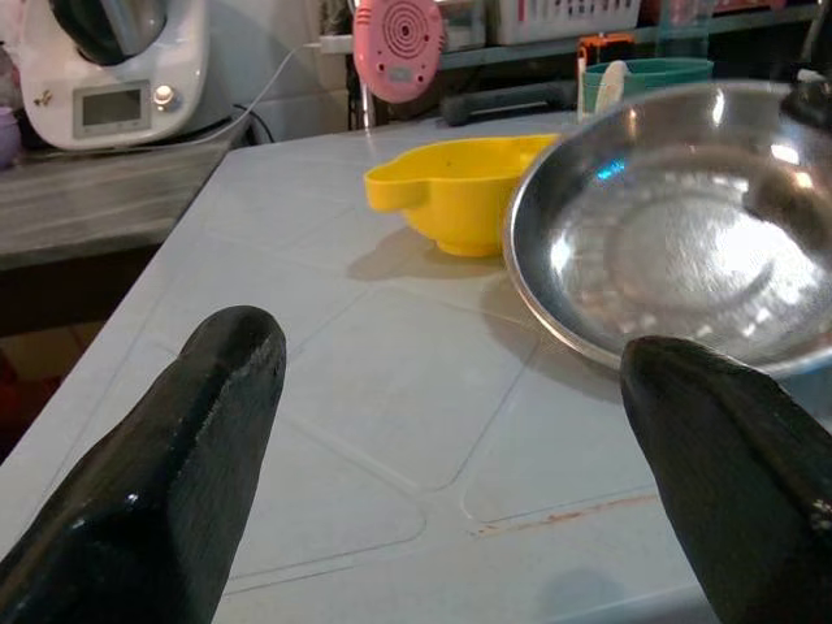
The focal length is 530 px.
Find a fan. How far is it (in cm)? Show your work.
Position in the image: (397, 33)
Edge pixels: (354, 51), (440, 51)
Apparent span = 440 - 354 = 86 px
True span: about 12.3 cm
Distance = focal length * true span / apparent span = 530 * 12.3 / 86 = 75.8 cm
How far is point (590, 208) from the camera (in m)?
0.277
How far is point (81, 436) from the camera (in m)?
0.222
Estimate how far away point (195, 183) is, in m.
0.612
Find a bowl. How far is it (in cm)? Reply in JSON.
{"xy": [451, 187], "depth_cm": 29.0}
